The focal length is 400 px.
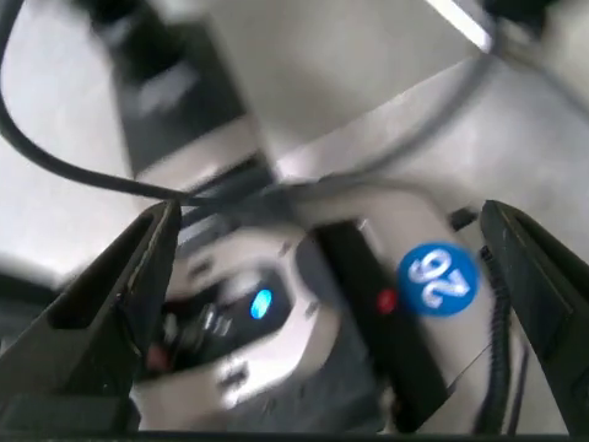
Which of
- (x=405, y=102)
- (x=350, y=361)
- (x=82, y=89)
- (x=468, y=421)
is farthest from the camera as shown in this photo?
(x=405, y=102)

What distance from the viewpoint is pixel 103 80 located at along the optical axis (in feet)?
2.068

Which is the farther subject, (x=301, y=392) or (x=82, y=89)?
(x=82, y=89)

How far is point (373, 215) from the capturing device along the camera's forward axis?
1.886 feet

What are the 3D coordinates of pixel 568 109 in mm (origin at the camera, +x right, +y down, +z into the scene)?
(520, -211, 736)

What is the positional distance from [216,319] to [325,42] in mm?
553

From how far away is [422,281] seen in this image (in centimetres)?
50.5

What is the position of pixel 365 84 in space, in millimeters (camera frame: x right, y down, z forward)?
(147, -285, 826)

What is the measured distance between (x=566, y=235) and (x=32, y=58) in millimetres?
899

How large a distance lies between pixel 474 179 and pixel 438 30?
0.990 ft

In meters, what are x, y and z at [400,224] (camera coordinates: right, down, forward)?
(0.149, 0.004, 0.555)

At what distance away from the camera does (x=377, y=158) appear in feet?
2.842

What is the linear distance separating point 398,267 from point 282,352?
259 mm

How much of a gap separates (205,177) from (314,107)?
0.488 m

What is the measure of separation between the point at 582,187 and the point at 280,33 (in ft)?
1.956

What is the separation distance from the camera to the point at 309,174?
92.8 centimetres

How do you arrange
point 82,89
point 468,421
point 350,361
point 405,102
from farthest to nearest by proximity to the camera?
point 405,102
point 82,89
point 468,421
point 350,361

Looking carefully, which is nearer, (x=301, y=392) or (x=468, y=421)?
(x=301, y=392)

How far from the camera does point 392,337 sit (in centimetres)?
48.9

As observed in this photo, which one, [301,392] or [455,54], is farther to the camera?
[455,54]

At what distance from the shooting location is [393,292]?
515 mm

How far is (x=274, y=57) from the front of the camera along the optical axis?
702 mm

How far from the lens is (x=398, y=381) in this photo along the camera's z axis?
0.470m
